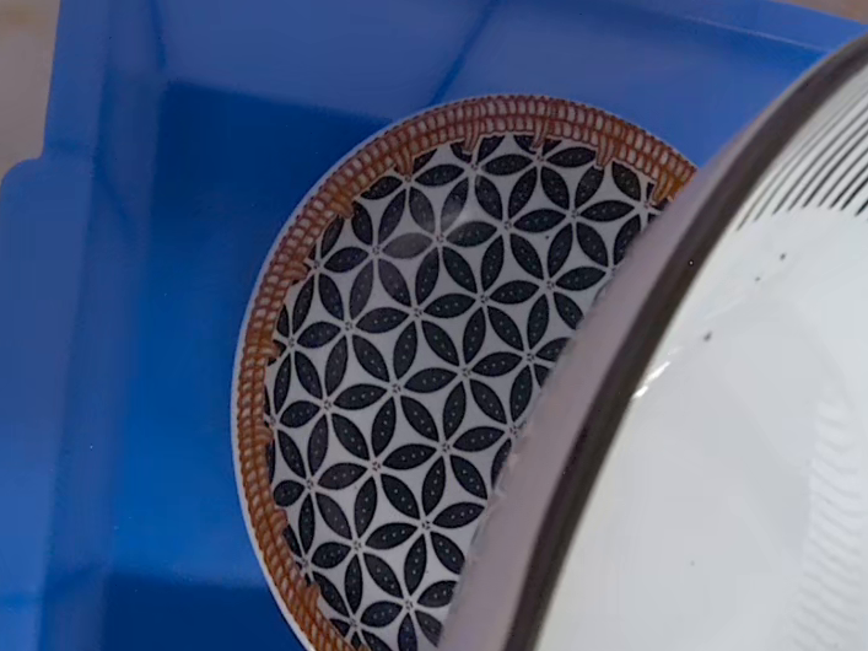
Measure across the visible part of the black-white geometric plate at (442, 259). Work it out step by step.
Actual span ≈ 17.3 cm
Opposite edges: (282, 607), (539, 97)
Span in the image = √((539 - 282)² + (607 - 97)²) = 571 px
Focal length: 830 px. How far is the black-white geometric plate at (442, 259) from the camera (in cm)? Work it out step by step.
Depth = focal length × actual span / span in the image = 830 × 17.3 / 571 = 25.1 cm
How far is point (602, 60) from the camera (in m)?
0.253
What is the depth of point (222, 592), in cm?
28.0
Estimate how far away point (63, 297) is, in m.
0.188
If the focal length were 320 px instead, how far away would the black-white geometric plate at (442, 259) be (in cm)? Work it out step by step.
Depth = focal length × actual span / span in the image = 320 × 17.3 / 571 = 9.7 cm
